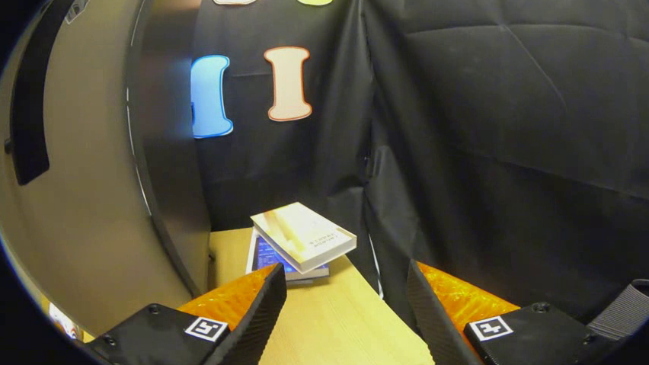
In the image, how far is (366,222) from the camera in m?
1.00

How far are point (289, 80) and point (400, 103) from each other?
39.1 cm

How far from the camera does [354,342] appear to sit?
39.5 centimetres

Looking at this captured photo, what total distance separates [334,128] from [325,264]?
1.884 feet

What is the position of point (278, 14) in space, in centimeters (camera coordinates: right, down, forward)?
(-18.4, -66.7, 65.6)

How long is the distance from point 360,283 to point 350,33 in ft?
3.24

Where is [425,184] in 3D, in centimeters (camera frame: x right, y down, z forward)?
(32.0, 1.2, 72.2)

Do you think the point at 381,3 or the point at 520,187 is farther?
the point at 381,3

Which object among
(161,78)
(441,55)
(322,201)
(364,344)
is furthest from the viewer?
(322,201)

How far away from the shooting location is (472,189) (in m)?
0.56

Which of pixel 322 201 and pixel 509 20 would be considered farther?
pixel 322 201

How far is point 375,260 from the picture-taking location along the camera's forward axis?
0.99 metres

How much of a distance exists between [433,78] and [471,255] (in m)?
0.59

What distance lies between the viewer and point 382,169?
0.91 metres

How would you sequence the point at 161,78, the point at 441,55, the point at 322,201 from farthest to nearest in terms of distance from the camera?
the point at 322,201 → the point at 441,55 → the point at 161,78

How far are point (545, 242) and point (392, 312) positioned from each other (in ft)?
1.34

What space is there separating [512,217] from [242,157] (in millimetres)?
829

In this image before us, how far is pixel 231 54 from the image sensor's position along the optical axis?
64.6cm

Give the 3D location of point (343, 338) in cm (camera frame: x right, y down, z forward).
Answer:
(2.8, 37.1, 40.6)

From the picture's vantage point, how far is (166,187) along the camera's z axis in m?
0.32

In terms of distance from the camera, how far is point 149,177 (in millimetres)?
252

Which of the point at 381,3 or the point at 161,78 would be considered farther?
the point at 381,3

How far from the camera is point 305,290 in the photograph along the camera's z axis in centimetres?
54.4
